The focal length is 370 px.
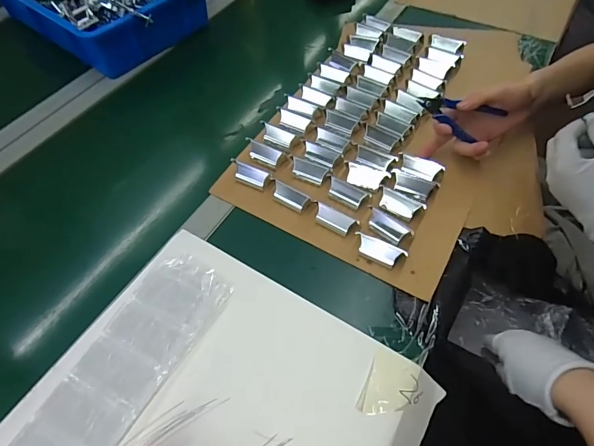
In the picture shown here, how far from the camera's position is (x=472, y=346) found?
562mm

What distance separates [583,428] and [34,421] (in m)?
0.528

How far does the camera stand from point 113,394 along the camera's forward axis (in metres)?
0.371

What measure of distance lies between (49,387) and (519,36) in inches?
37.35

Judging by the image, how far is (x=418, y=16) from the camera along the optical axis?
2.680ft

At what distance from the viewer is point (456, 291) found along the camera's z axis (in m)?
0.454

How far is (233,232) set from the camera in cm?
49.7

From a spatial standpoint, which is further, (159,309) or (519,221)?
(519,221)

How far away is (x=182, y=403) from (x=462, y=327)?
419mm

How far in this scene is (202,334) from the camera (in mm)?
413

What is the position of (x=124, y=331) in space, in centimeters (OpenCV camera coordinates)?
(-18.6, 11.7, 40.3)

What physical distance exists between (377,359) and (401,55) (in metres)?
0.540

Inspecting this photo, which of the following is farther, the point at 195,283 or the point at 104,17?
the point at 104,17

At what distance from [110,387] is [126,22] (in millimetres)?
602

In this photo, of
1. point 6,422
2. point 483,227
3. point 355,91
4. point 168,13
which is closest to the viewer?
point 6,422

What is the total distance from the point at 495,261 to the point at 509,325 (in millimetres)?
163

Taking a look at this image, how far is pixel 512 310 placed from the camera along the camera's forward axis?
611mm

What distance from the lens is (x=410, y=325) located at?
0.425 metres

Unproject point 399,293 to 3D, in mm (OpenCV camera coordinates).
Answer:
(122, 84, 446)

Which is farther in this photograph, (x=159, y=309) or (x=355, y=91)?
(x=355, y=91)

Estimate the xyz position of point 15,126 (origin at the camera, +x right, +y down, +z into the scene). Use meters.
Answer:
(-0.452, -0.154, 0.601)

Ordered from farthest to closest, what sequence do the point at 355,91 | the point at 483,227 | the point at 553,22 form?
1. the point at 553,22
2. the point at 355,91
3. the point at 483,227

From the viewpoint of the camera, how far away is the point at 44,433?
353 millimetres
